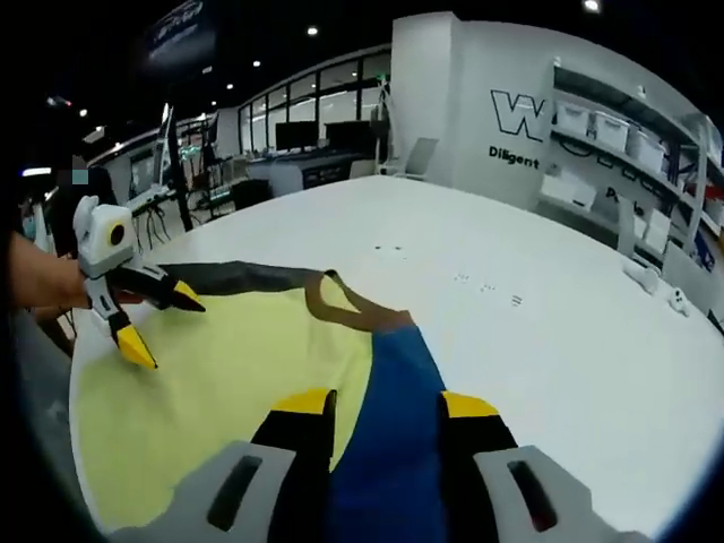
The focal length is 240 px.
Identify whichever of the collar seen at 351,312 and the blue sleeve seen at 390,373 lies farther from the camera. The collar
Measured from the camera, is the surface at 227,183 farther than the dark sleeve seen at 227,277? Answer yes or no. Yes
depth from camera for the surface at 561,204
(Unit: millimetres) Roughly 1274 mm
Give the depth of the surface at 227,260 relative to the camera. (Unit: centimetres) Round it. Roughly 35 cm
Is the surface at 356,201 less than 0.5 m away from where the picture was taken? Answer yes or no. No
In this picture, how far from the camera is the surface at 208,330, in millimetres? Roughly 220 mm
